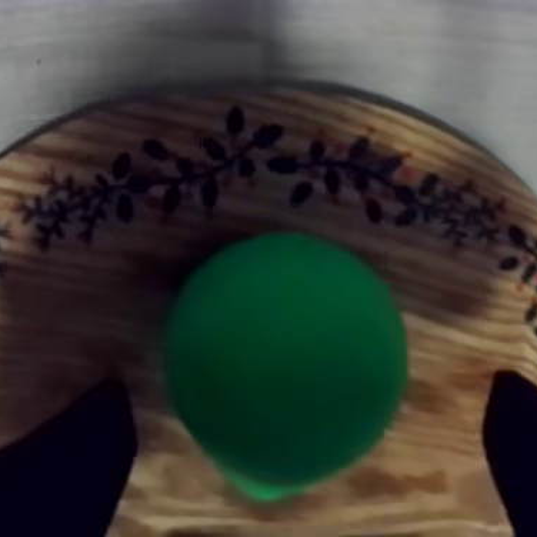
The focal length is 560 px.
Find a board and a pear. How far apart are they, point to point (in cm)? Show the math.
Board: at (22, 286), depth ≈ 14.4 cm
Pear: at (286, 357), depth ≈ 12.3 cm
Difference across the image ≈ 8.1 cm
Depth difference = 14.4 - 12.3 = 2.1 cm
Straight-line distance = √(difference across the image² + depth difference²) = √(8.1² + 2.1²) = 8.4 cm
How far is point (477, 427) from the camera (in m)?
0.20
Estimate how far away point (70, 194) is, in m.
0.14
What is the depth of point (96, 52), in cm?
13.4
